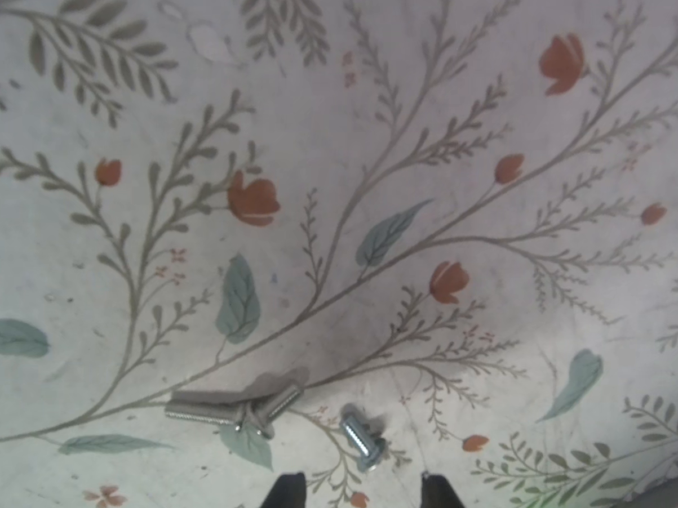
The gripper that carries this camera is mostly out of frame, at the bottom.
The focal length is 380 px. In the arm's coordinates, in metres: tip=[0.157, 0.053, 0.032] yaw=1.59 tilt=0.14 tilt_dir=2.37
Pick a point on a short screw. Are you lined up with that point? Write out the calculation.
Short screw: pixel (363, 440)
Where the gripper would land: (355, 433)
Offset right in the image ~ 0.003 m
Offset up in the image ~ -0.001 m
Image right, in the arm's axes = (cos(yaw), sin(yaw)) = (cos(1.59), sin(1.59)) = (-0.019, 1.000)
Image up, in the arm's axes = (-sin(yaw), cos(yaw)) = (-1.000, -0.019)
Move = offset right * image right + offset up * image up = 0.003 * (-0.019, 1.000) + (-0.001) * (-1.000, -0.019) = (0.001, 0.003) m
Target = tip + move = (0.157, 0.053) + (0.001, 0.003) = (0.158, 0.056) m
Distance to move = sqrt(0.001**2 + 0.003**2) = 0.003 m
Lined up (within 0.02 m)? 0.003 < 0.02, so yes
